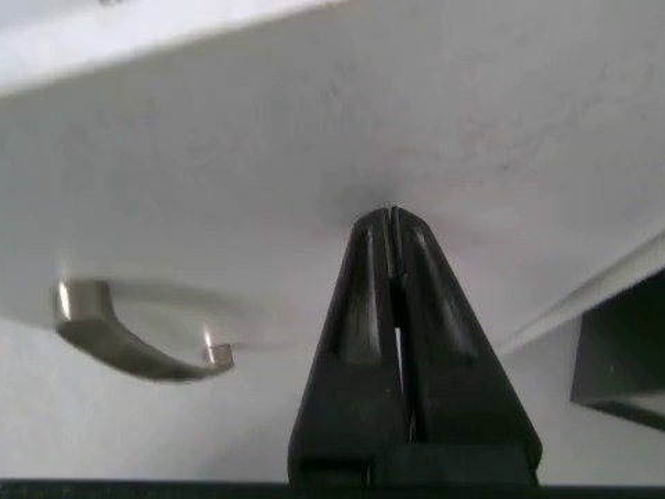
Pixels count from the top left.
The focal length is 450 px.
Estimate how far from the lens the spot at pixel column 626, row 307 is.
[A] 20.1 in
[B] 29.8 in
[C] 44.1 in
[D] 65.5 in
[B] 29.8 in
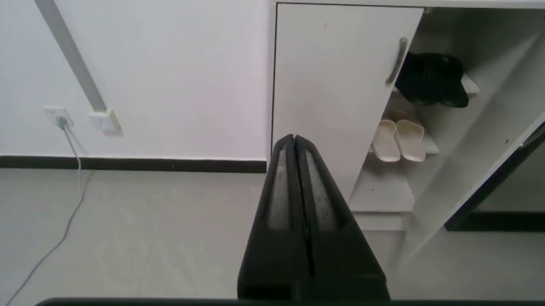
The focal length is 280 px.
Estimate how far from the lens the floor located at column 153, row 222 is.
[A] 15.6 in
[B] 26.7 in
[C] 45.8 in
[C] 45.8 in
